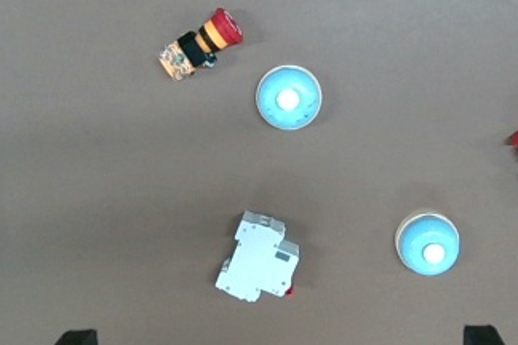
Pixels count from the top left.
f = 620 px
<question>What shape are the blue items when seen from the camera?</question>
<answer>Round</answer>
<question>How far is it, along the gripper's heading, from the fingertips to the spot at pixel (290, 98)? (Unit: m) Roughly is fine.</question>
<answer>0.43m</answer>
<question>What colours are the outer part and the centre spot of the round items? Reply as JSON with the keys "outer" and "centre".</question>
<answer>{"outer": "blue", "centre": "white"}</answer>
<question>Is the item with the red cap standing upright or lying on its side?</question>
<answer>Lying on its side</answer>
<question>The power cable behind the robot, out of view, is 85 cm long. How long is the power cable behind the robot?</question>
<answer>85 cm</answer>
